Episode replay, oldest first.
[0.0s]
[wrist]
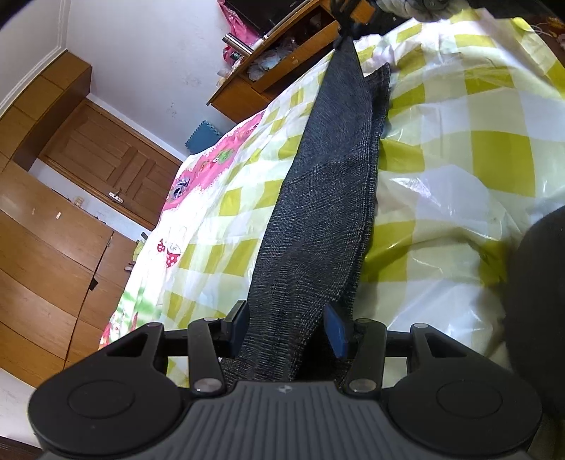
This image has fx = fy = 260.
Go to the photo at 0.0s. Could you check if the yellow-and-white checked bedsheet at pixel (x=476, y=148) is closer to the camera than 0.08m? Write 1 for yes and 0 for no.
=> 0
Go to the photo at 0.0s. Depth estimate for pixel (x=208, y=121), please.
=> 2.14m.
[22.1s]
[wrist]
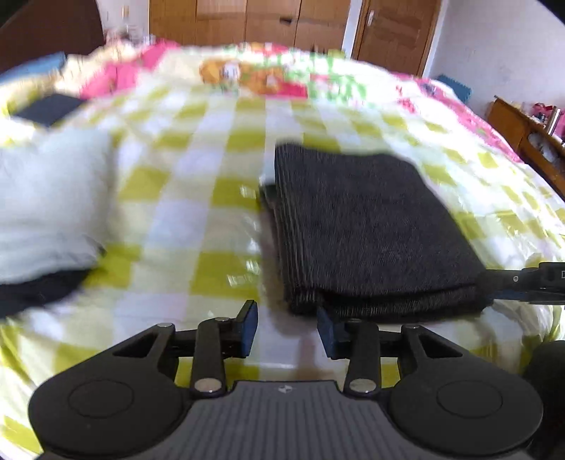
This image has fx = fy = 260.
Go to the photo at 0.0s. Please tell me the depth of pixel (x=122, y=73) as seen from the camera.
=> 1.73m.
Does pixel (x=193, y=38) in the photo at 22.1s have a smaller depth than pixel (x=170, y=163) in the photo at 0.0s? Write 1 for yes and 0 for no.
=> 1
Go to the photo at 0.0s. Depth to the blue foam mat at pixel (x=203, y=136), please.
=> 2.29m.
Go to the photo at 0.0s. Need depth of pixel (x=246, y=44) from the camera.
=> 1.16m.
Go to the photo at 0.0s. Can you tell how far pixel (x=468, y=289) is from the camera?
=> 0.14m.
